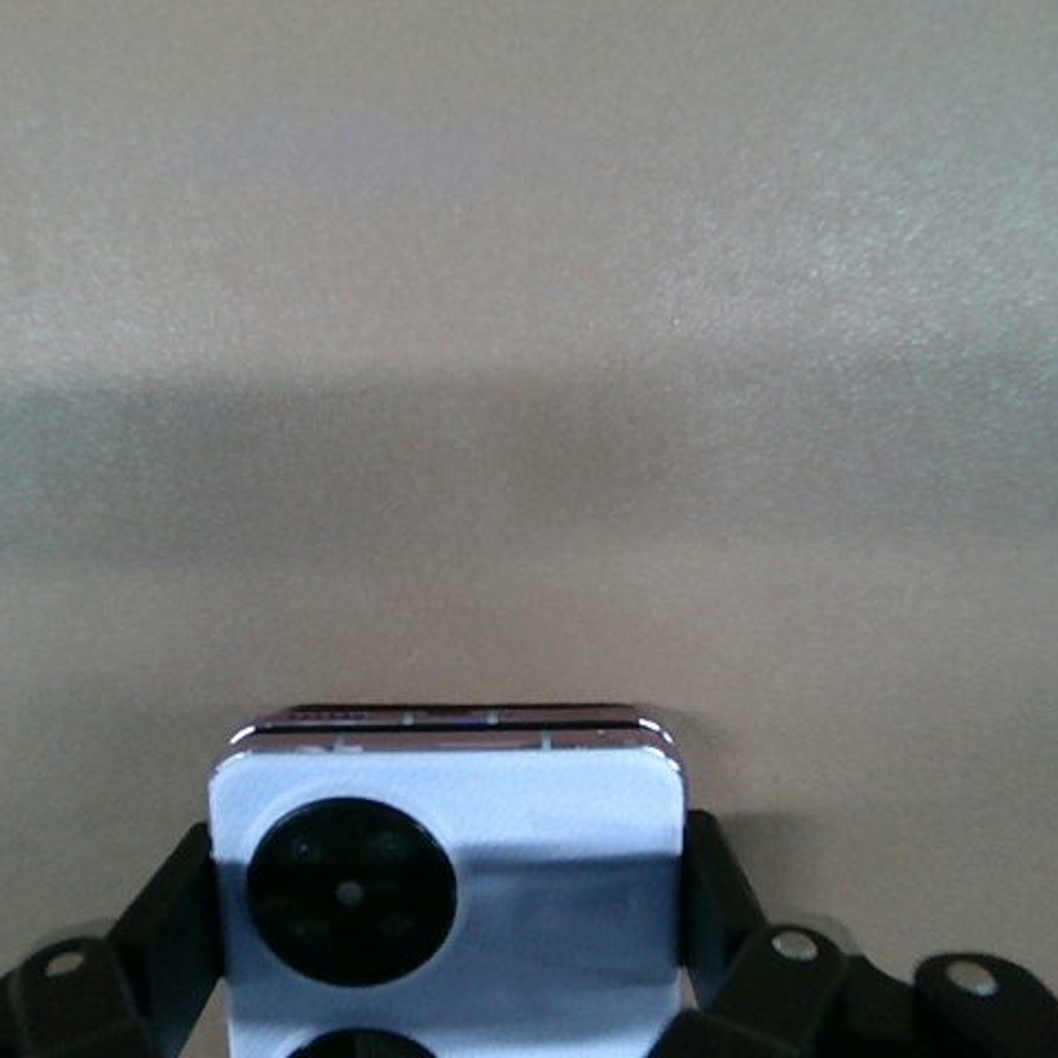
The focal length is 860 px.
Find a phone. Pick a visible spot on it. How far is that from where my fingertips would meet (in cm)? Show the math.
Where the fingertips would meet: pixel (456, 842), depth ≈ 16.4 cm
Phone: pixel (450, 876), depth ≈ 12.7 cm
Ahead = object depth - fingertip depth = 12.7 - 16.4 = -3.7 cm
Right of the fingertips ≈ 0.2 cm
Down from the fingertips ≈ -0.8 cm
Straight-line distance = √(ahead² + right² + down²) = √((-3.7)² + 0.2² + (-0.8)²) = 3.8 cm
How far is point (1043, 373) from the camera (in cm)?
13.0
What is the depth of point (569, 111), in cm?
12.8
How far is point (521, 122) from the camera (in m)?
0.128
